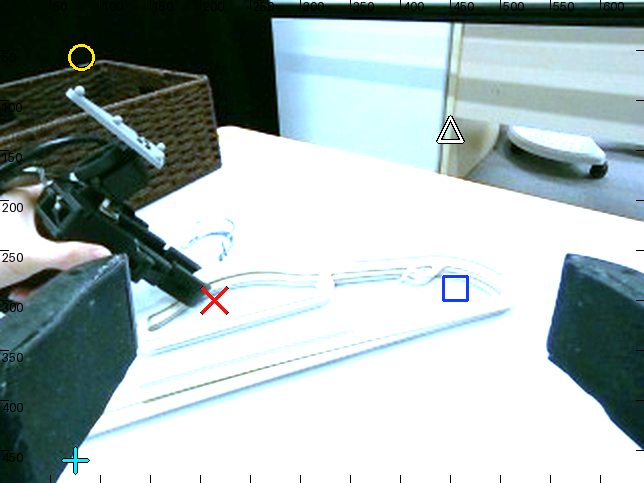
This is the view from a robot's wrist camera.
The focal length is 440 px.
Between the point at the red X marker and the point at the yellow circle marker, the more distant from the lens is the point at the yellow circle marker.
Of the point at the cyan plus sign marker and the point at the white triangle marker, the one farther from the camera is the point at the white triangle marker.
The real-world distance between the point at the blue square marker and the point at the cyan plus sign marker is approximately 29.3 cm.
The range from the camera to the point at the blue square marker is 36.3 cm.
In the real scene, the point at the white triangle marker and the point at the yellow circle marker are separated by 113.7 cm, point to point.
